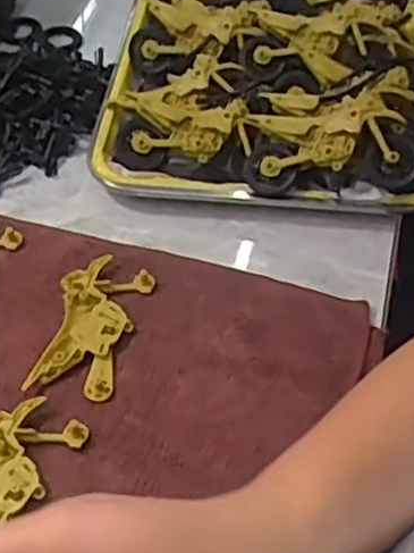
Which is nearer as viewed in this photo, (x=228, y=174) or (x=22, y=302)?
(x=22, y=302)

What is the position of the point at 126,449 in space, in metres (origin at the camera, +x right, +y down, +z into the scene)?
(-0.045, 0.097, 0.447)

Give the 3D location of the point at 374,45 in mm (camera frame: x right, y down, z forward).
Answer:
(132, -180, 619)

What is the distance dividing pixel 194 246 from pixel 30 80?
0.657 feet

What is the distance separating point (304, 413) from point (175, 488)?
8.4 cm

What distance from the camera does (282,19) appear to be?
63.4 centimetres

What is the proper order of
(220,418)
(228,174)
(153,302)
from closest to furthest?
1. (220,418)
2. (153,302)
3. (228,174)

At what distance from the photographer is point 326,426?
13.49 inches

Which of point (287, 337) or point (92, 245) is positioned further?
point (92, 245)

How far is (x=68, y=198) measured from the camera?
591 mm

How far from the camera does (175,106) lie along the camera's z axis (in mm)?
595

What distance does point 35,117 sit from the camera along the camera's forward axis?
611 mm

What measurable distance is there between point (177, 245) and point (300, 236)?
0.087 meters

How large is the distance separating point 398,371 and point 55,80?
0.391 meters

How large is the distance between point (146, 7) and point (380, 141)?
0.807ft

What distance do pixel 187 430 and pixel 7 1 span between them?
1.561 ft

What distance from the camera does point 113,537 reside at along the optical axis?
0.262m

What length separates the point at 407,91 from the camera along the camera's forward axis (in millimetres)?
600

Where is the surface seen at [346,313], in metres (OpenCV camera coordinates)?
(0.090, 0.024, 0.509)

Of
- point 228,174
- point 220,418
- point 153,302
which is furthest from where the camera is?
point 228,174

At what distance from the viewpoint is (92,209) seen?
22.91 inches

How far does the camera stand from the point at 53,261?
539 mm

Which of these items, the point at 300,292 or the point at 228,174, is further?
the point at 228,174
